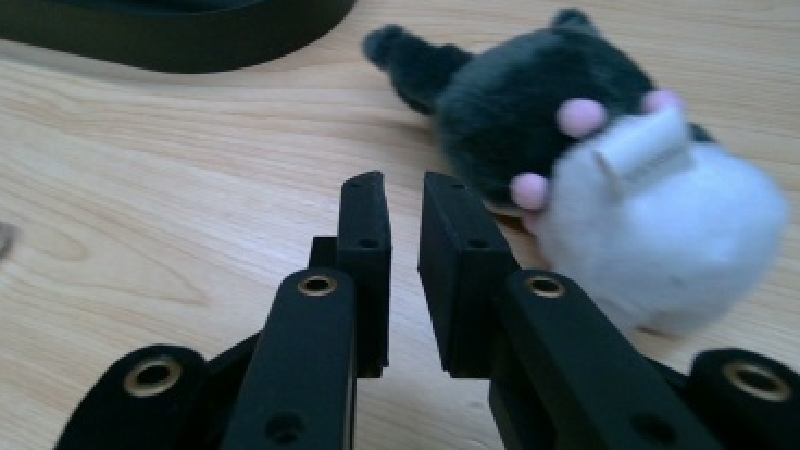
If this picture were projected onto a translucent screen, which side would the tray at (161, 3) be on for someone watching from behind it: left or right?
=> right
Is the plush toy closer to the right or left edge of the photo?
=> right
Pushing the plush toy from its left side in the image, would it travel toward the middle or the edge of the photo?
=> the edge
